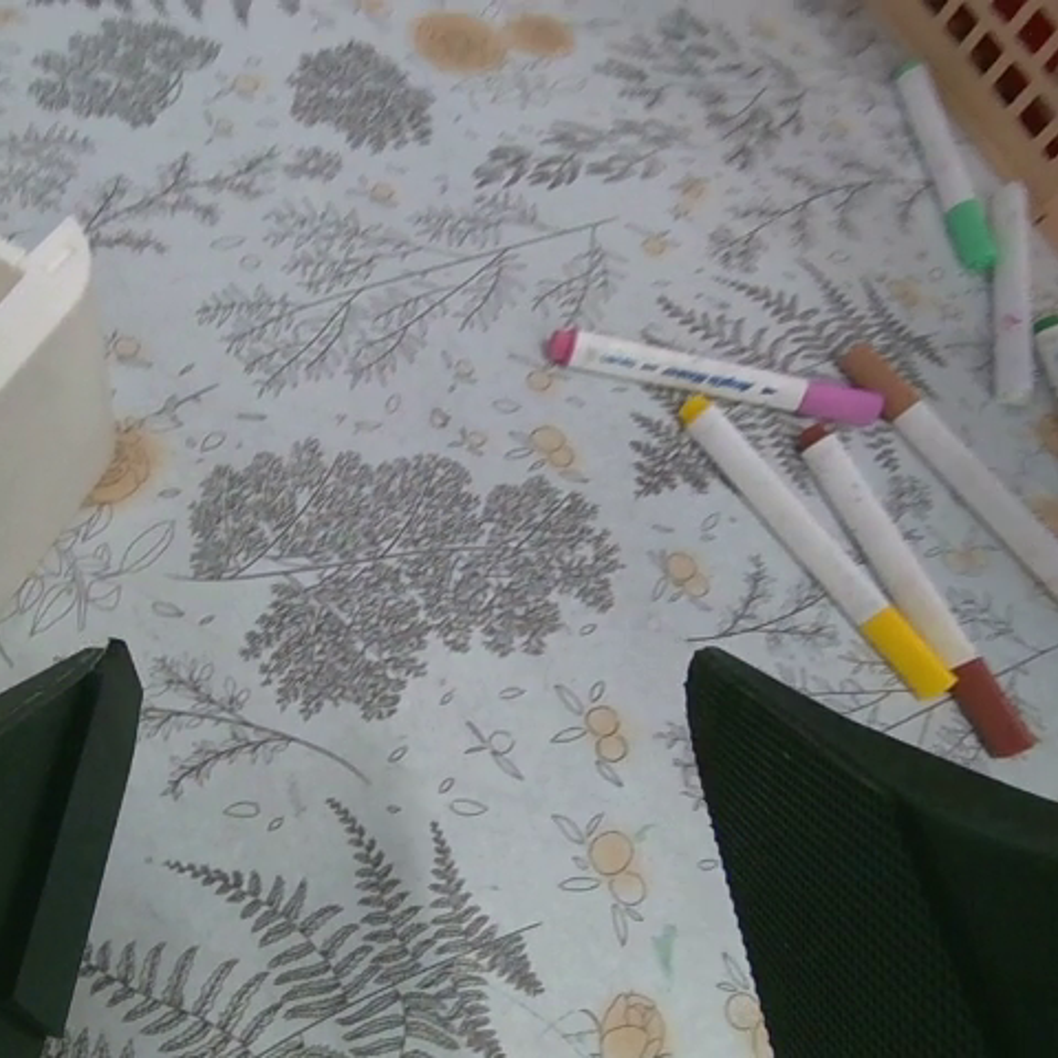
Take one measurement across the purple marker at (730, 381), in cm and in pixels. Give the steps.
Real span ≈ 12.4 cm
Endpoints: (550, 344), (880, 412)
Span in the image = √((880 - 550)² + (412 - 344)²) = 337 px
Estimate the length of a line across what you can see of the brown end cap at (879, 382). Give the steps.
Real span ≈ 3.0 cm
Endpoints: (848, 351), (905, 408)
Span in the image = √((905 - 848)² + (408 - 351)²) = 81 px
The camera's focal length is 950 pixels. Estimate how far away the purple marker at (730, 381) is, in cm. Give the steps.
Distance = focal length × real span / span in the image = 950 × 12.4 / 337 = 35.0 cm
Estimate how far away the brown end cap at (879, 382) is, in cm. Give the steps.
Distance = focal length × real span / span in the image = 950 × 3.0 / 81 = 35.2 cm
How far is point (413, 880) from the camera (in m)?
0.245
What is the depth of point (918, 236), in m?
0.404
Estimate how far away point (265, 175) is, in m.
0.347
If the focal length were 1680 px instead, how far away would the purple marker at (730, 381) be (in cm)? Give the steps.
Distance = focal length × real span / span in the image = 1680 × 12.4 / 337 = 61.8 cm
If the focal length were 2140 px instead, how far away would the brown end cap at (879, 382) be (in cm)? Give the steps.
Distance = focal length × real span / span in the image = 2140 × 3.0 / 81 = 79.3 cm
